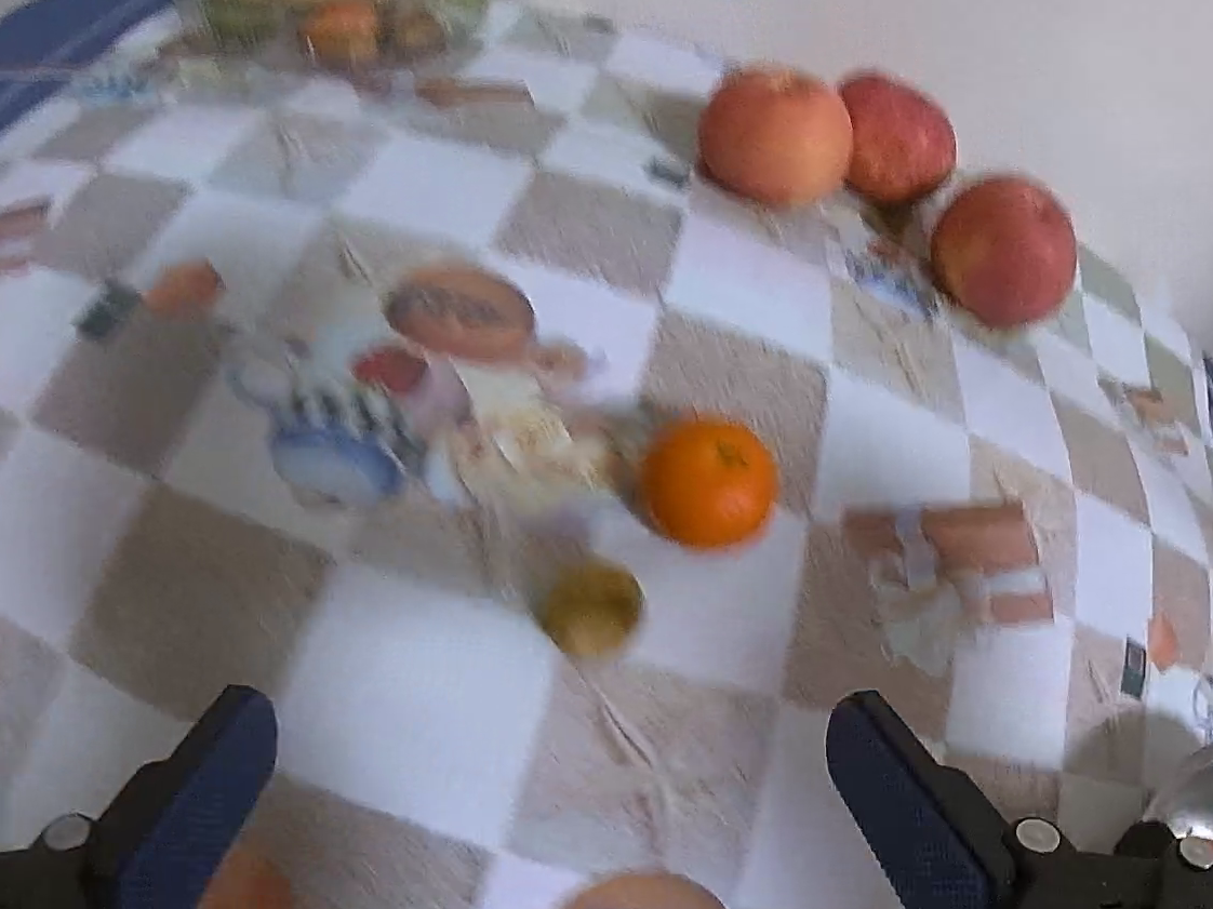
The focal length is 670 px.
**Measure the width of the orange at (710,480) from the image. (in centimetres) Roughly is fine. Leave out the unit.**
4

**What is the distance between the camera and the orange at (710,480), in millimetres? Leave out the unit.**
172

